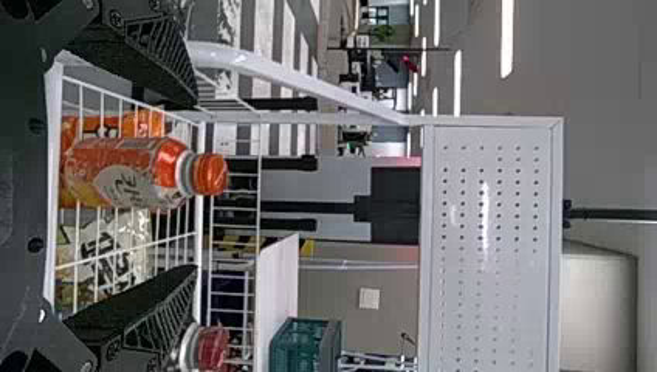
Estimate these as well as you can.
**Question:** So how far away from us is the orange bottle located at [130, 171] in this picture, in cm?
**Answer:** Close to 28.4 cm.

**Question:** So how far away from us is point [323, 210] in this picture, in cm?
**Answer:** Close to 140.3 cm.

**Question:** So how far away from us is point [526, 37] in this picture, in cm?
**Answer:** Close to 336.0 cm.

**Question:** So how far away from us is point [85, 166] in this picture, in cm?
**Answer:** Close to 29.1 cm.

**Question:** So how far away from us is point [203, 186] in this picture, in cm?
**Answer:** Close to 29.4 cm.

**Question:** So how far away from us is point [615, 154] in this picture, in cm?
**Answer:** Close to 210.7 cm.

